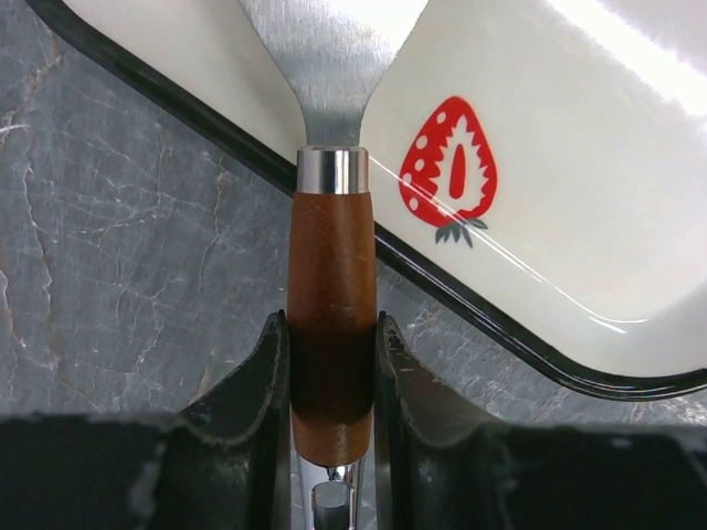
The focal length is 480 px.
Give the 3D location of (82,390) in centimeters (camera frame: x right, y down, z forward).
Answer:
(-12.6, 5.8, 21.9)

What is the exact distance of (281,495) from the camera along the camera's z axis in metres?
0.10

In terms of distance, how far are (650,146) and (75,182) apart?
0.634ft

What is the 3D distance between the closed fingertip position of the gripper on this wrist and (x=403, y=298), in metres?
0.03

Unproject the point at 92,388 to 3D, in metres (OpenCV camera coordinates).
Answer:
(-0.120, 0.057, 0.217)

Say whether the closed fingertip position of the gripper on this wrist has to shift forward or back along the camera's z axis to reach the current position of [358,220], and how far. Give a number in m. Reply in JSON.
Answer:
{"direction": "back", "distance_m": 0.030}

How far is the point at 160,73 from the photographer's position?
0.462 ft

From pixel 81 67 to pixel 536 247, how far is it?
16.2cm

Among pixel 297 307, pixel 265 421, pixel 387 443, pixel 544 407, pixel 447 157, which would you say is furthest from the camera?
pixel 544 407

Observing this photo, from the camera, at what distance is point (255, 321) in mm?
188

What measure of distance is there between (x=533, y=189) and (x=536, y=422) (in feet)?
0.31

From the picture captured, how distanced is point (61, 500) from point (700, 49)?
16.5 centimetres

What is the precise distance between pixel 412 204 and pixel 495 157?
2.9 cm

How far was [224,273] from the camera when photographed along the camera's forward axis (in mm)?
182

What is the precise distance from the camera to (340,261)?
121 mm

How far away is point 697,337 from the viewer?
151mm

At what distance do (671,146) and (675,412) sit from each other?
0.10m

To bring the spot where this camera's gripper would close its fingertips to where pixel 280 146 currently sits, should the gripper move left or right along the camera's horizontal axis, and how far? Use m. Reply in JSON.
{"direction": "left", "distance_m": 0.019}

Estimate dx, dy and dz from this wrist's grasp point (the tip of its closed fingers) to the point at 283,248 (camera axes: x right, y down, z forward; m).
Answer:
(-0.021, -0.025, 0.024)

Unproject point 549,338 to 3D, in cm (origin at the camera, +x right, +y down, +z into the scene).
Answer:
(6.5, 2.4, 15.9)

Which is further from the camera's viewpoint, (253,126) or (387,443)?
(253,126)

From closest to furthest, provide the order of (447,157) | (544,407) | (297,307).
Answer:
1. (297,307)
2. (447,157)
3. (544,407)

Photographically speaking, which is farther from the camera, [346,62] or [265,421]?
[346,62]

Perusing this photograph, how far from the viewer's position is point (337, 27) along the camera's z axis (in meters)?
0.11

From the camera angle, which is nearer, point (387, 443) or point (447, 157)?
point (387, 443)

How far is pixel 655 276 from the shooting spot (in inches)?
6.01

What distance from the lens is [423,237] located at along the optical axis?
6.25 inches
